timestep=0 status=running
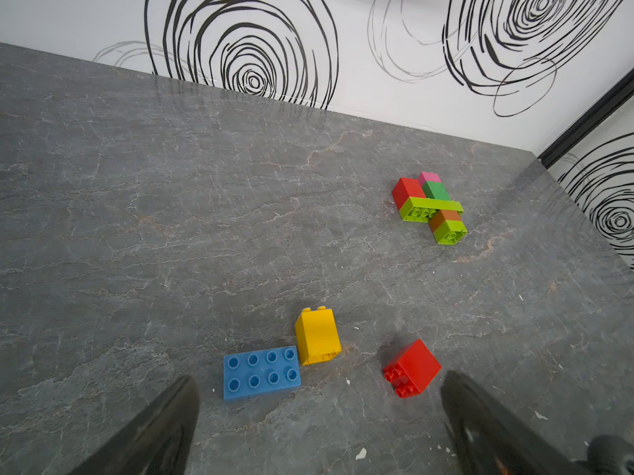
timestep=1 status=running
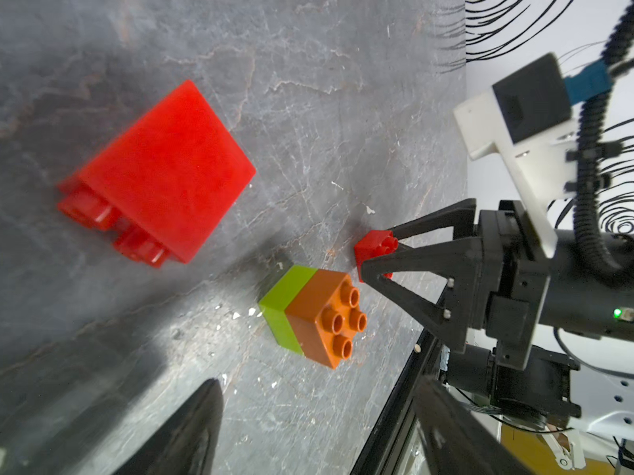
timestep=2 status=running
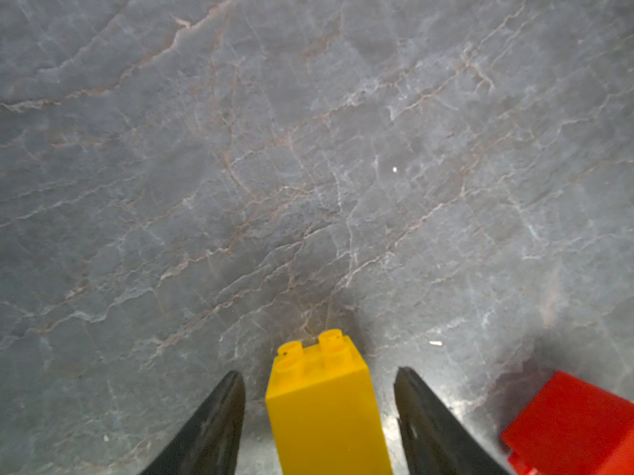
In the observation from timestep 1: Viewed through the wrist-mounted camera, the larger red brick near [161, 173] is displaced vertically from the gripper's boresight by 7.1 cm up.
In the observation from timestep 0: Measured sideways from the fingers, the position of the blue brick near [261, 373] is 4.8 cm to the left.
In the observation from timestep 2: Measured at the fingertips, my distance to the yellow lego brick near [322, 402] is 1.7 cm.
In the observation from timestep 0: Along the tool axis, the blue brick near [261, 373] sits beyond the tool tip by 9.2 cm.
